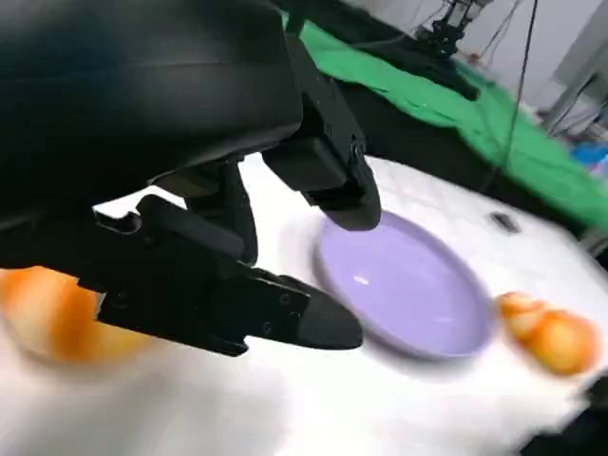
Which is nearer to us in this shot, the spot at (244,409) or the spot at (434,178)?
The spot at (244,409) is the nearer one.

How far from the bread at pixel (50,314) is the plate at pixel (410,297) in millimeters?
Roughly 308 millimeters.

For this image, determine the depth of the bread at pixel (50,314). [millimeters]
I'd say 191 millimeters.

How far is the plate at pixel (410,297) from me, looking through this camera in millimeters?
Roughly 385 millimeters from the viewpoint.

